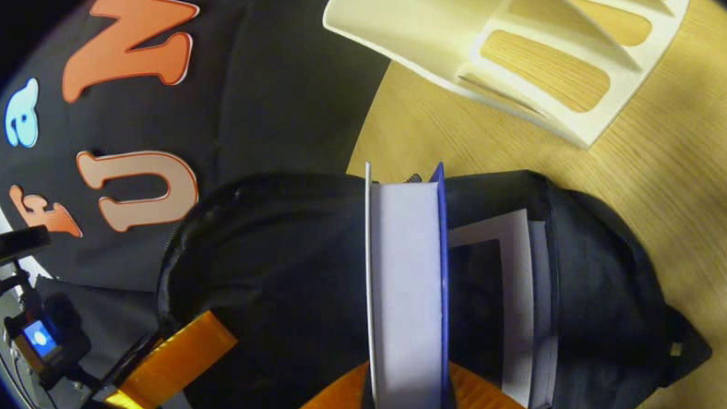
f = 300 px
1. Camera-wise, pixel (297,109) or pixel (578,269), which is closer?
pixel (578,269)
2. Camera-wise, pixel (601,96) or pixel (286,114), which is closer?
pixel (601,96)
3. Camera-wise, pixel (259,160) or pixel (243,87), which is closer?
pixel (243,87)
